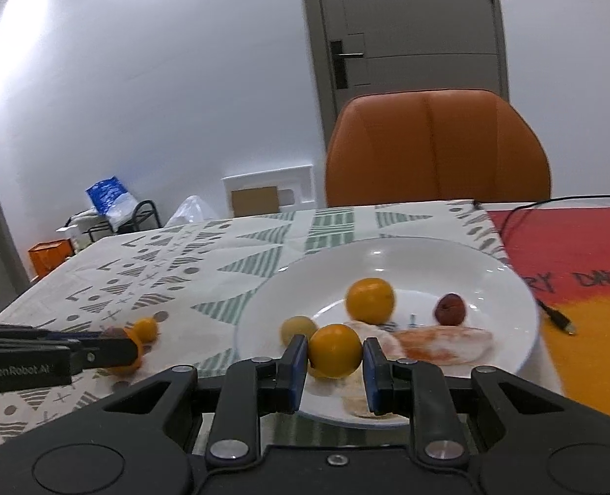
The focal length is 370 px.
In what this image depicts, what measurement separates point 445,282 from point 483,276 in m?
0.034

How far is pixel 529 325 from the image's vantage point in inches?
7.58

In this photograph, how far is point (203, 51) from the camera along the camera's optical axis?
5.185 feet

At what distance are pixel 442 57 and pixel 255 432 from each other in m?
1.726

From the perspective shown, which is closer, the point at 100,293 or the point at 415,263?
the point at 415,263

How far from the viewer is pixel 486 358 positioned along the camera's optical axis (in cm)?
20.6

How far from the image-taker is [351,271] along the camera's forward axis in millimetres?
321

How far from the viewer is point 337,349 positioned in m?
0.124

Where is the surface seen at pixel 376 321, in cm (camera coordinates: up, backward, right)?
(-5.4, -26.3, 5.2)

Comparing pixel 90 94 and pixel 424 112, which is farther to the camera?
pixel 90 94

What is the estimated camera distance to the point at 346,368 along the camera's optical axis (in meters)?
0.124

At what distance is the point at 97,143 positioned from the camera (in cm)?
188.0

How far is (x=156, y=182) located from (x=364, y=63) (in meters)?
1.264

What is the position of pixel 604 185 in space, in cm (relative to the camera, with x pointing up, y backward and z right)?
(18.6, -77.8, 85.0)

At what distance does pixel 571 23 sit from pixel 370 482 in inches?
50.07

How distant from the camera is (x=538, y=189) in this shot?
2.082 feet

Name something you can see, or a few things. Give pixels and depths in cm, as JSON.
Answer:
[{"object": "yellow-orange fruit", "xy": [334, 351], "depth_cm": 12.4}, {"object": "white plate", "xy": [499, 276], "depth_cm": 25.0}]

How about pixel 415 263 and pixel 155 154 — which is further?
pixel 155 154
